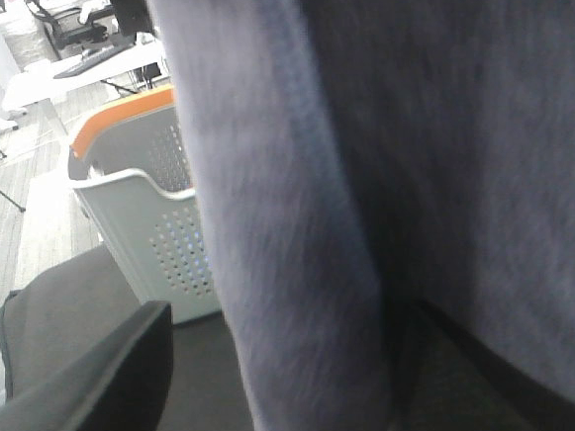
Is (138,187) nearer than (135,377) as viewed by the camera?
No

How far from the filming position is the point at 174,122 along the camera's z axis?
2.214 feet

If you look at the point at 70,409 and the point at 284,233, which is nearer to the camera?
the point at 70,409

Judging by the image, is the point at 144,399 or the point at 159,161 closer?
the point at 144,399

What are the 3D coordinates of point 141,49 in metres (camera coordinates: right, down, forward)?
(-0.618, -0.700, 2.086)

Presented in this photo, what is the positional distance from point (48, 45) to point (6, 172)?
2.18 m

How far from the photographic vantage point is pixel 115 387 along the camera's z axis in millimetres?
85

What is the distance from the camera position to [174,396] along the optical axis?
462 millimetres

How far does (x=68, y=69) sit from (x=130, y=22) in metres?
0.33

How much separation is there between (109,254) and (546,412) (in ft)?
2.27

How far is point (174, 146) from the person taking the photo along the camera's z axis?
68.9cm

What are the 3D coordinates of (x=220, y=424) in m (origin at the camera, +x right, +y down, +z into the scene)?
(-0.057, 0.176, 0.423)

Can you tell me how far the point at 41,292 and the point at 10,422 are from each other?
0.67 meters

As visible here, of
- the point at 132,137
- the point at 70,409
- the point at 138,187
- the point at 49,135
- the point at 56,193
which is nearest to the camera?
the point at 70,409

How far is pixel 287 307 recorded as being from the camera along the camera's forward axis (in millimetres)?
101

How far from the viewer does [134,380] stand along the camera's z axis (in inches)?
3.67

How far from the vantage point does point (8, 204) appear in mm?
2780

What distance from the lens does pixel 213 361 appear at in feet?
1.59

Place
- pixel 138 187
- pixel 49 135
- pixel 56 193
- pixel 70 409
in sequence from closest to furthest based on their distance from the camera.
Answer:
1. pixel 70 409
2. pixel 138 187
3. pixel 56 193
4. pixel 49 135

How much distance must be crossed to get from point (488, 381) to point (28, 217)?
284.0cm

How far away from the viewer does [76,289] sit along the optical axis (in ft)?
2.13

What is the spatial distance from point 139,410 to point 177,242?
0.40 m

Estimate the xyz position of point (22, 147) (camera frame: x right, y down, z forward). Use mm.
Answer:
(-1903, -487, 3565)
